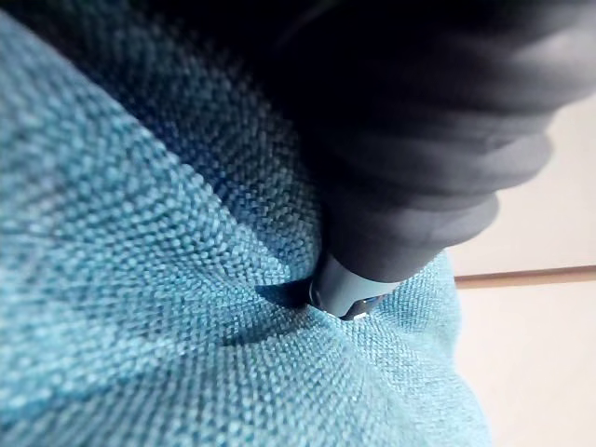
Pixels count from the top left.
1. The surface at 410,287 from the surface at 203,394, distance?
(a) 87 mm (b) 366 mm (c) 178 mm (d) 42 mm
(a)
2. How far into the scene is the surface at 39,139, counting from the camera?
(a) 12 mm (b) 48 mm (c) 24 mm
(b)
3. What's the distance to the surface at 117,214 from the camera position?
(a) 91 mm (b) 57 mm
(b)
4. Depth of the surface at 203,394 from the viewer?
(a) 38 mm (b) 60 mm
(b)
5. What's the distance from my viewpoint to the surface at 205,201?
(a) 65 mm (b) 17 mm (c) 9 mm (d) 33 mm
(a)
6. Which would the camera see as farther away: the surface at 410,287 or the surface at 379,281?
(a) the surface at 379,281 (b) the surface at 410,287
(b)
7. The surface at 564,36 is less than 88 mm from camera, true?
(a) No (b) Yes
(b)
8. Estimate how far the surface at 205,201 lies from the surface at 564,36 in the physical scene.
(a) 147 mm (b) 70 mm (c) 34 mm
(b)
